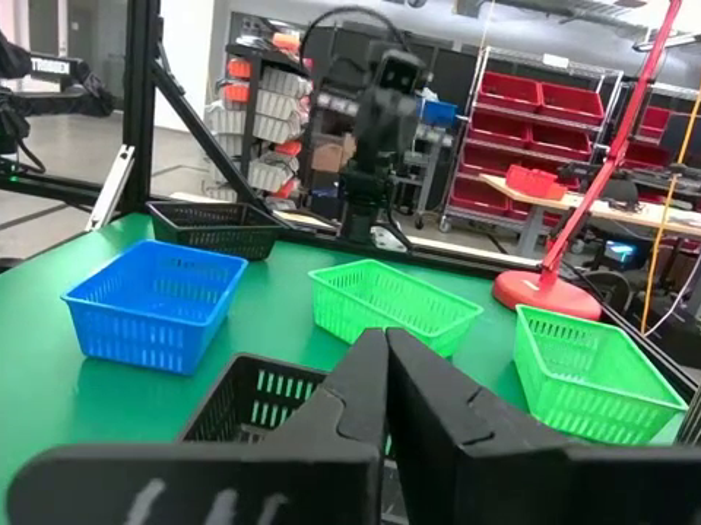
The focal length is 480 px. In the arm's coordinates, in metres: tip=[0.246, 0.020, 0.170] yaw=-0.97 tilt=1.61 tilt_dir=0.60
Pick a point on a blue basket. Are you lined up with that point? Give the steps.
Blue basket: pixel (170, 327)
Where the gripper would land if lowered vertically: below the picture
Offset right in the picture ≈ -0.113 m
Offset up in the picture ≈ 0.222 m
Picture right, in the arm's axes = (cos(yaw), sin(yaw)) = (cos(-0.97), sin(-0.97)) = (0.565, -0.825)
Picture up, in the arm's axes = (-sin(yaw), cos(yaw)) = (0.825, 0.565)
Move = offset right × picture right + offset up × picture up = -0.113 × (0.565, -0.825) + 0.222 × (0.825, 0.565) = (0.119, 0.219) m
Target = tip + move = (0.246, 0.020) + (0.119, 0.219) = (0.365, 0.239) m
Length of the move = √(0.119² + 0.219²) = 0.249 m
Lined up (within 0.02 m)? 0.249 ≥ 0.02, so no
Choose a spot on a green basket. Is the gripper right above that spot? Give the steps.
Green basket: pixel (602, 395)
Where the gripper would land if lowered vertically: below the picture
Offset right in the picture ≈ 0.226 m
Offset up in the picture ≈ 0.226 m
Picture right, in the arm's axes = (cos(yaw), sin(yaw)) = (cos(-0.97), sin(-0.97)) = (0.565, -0.825)
Picture up, in the arm's axes = (-sin(yaw), cos(yaw)) = (0.825, 0.565)
Move = offset right × picture right + offset up × picture up = 0.226 × (0.565, -0.825) + 0.226 × (0.825, 0.565) = (0.314, -0.059) m
Target = tip + move = (0.246, 0.020) + (0.314, -0.059) = (0.560, -0.039) m
Length of the move = √(0.314² + (-0.059)²) = 0.319 m
Lined up (within 0.02 m)? 0.319 ≥ 0.02, so no
